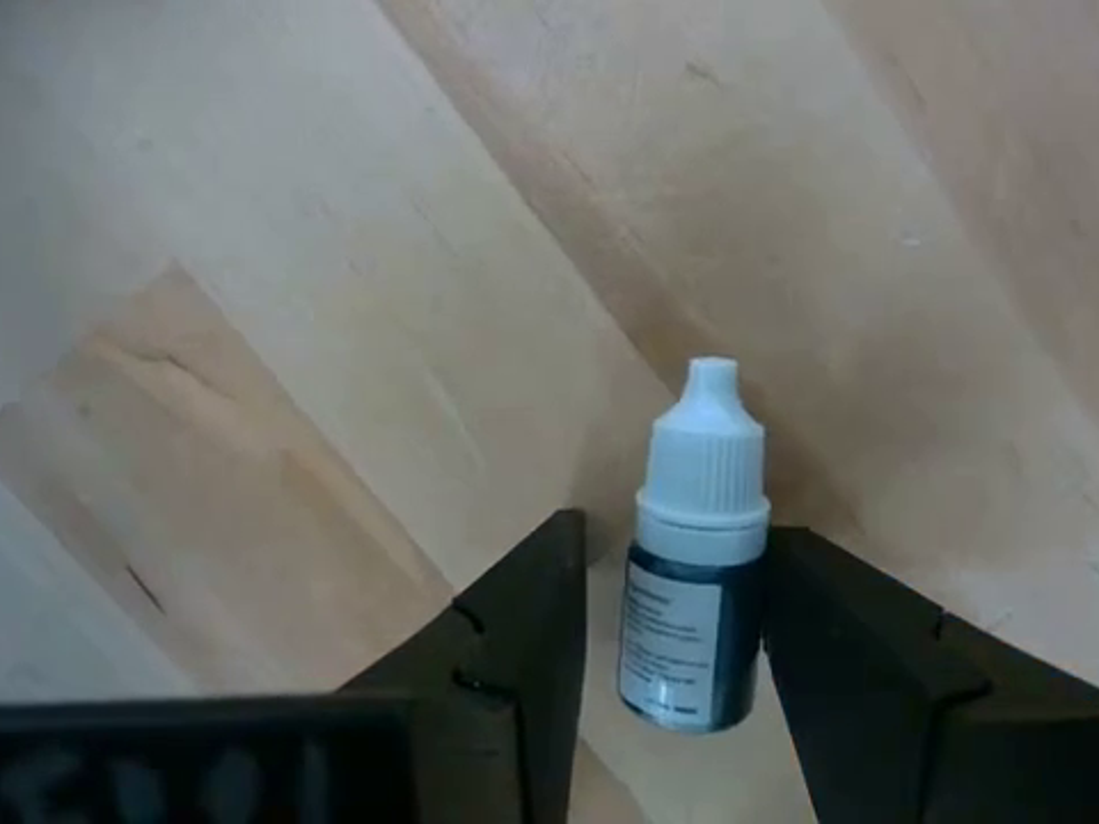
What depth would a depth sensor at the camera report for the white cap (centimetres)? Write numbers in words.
nine centimetres
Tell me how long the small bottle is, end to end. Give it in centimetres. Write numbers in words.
five centimetres
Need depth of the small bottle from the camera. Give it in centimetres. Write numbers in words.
nine centimetres
